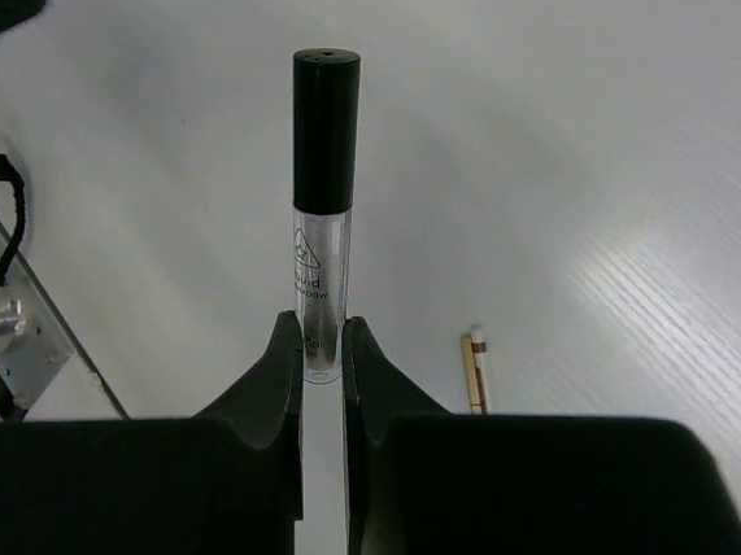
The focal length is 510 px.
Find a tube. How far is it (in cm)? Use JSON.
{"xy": [327, 74], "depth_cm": 10.2}
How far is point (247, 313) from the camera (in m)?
0.370
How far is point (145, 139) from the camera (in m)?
0.403
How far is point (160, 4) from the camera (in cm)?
39.4
